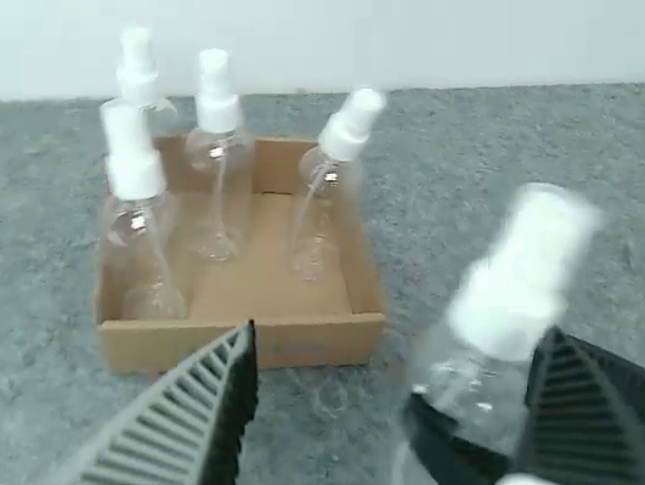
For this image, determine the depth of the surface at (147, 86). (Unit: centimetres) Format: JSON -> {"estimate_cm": 32.2}
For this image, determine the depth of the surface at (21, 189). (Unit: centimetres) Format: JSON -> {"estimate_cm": 38.5}
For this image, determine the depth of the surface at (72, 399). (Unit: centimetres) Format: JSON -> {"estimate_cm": 30.3}
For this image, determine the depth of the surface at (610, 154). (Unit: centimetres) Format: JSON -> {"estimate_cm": 55.6}
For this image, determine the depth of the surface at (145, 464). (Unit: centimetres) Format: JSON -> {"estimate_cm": 8.2}
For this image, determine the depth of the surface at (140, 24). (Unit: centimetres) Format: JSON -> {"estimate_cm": 46.6}
